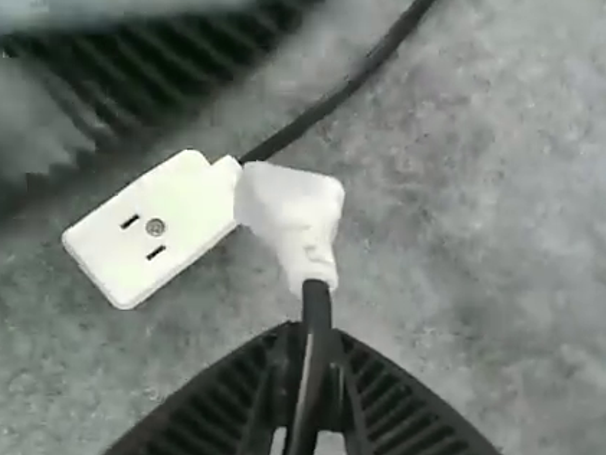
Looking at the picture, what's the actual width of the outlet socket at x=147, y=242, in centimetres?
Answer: about 3.0 cm
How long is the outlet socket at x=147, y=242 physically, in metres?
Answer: about 0.056 m
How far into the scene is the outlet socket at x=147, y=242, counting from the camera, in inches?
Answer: about 7.7 in
